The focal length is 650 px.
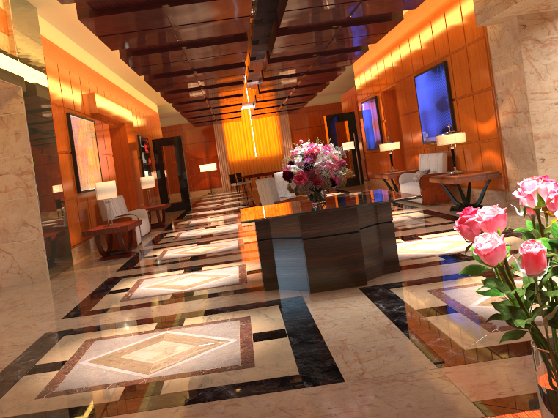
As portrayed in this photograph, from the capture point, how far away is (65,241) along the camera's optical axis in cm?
1007

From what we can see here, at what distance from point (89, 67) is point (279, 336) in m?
11.0

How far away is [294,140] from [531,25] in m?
24.7

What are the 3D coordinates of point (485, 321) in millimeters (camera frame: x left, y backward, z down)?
(-1339, -4358, 726)

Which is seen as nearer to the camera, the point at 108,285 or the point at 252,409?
the point at 252,409

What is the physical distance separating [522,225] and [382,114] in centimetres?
951

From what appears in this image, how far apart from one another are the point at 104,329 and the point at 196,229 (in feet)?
27.2

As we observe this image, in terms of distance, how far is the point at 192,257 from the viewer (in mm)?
9446

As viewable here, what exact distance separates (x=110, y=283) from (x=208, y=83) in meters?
8.39

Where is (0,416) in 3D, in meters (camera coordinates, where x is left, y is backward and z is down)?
(1.59, -3.70, 1.18)

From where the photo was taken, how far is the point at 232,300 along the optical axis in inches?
238

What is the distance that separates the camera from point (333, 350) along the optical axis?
4.15 metres

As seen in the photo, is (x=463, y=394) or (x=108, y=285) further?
(x=108, y=285)

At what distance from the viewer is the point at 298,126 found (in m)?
33.4

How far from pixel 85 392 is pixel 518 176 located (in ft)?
24.9

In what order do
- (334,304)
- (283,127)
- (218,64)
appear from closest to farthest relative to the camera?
(334,304)
(218,64)
(283,127)

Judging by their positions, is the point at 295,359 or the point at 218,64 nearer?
the point at 295,359

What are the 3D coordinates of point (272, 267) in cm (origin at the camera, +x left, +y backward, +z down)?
(7, -626, 56)

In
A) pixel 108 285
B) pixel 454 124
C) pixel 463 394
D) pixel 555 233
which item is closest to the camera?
pixel 555 233

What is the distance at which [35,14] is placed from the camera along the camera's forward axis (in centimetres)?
994

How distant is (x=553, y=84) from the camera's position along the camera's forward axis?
902 centimetres

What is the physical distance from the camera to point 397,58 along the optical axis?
15.0 m

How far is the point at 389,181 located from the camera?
17904 mm
